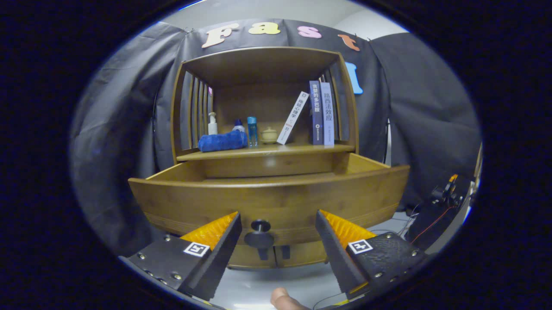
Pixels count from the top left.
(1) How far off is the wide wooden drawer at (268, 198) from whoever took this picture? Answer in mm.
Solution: 156
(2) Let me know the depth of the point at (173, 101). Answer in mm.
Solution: 303
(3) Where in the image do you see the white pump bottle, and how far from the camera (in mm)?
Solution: (212, 124), 547 millimetres
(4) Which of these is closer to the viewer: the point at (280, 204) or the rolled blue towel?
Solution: point at (280, 204)
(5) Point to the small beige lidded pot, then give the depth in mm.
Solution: (269, 135), 609 millimetres
